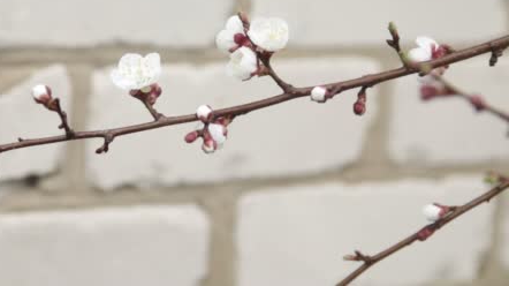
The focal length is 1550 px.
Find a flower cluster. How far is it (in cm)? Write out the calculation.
Location: (251, 43)
Endpoints: (227, 64), (285, 21)
Span in the image = √((285 − 227)² + (64 − 21)²) = 72 px
True span ≈ 3.5 cm
Distance from the camera = focal length × true span ÷ span in the image = 1550 × 3.5 ÷ 72 = 75.3 cm
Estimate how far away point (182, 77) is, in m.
1.051
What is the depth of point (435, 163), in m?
1.158
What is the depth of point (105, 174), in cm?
104.4
